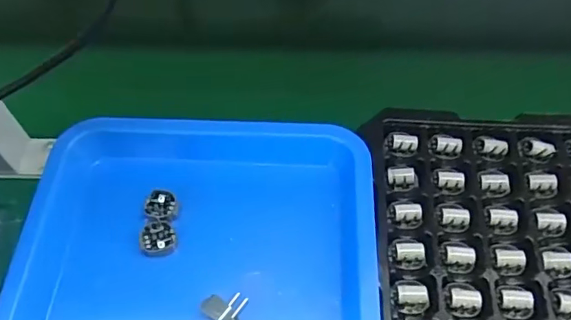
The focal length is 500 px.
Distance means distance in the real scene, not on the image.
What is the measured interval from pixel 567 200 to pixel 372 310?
0.185 meters

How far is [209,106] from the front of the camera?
879 mm

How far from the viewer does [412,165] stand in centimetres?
41.6

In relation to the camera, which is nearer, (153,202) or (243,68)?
(153,202)

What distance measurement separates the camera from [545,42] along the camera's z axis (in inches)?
66.26

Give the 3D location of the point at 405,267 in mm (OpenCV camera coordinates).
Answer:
(90, 81, 378)

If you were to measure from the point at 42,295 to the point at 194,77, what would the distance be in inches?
21.49

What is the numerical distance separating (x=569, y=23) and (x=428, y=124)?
1.483 m

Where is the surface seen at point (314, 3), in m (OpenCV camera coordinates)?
(0.105, -0.574, 1.844)

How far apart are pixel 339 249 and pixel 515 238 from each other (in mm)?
135

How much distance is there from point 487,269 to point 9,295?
34.3cm

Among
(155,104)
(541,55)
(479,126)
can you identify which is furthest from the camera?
(541,55)

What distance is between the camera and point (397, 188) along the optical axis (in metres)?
0.417

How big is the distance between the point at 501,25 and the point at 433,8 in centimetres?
24.5

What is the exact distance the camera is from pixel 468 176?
41.3 centimetres

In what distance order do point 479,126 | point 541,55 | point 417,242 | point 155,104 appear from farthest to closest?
point 541,55
point 155,104
point 479,126
point 417,242

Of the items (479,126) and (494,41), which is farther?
(494,41)

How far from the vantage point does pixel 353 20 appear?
6.237 feet

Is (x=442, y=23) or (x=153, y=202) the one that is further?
(x=442, y=23)

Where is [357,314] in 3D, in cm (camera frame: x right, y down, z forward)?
(5.0, 10.7, 34.6)

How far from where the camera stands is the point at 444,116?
1.477 feet

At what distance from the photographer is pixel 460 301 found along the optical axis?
1.169ft

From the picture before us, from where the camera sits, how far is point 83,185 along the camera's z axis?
0.414 metres
